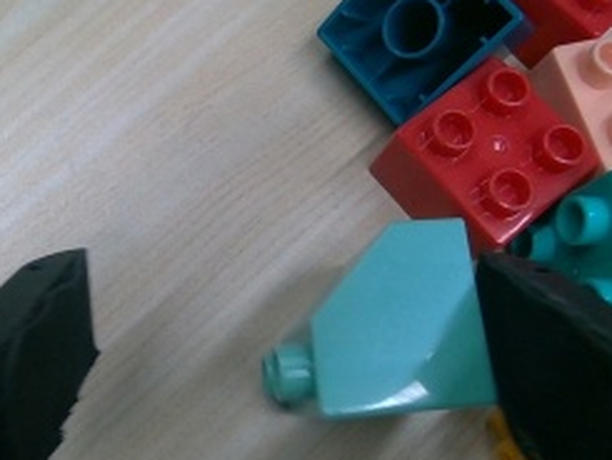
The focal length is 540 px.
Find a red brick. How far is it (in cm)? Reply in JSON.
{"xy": [490, 151], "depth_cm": 11.2}
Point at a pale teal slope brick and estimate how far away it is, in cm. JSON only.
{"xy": [390, 326], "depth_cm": 8.3}
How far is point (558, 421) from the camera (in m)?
0.07
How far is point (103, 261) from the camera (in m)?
0.12
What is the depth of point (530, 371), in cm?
7.4
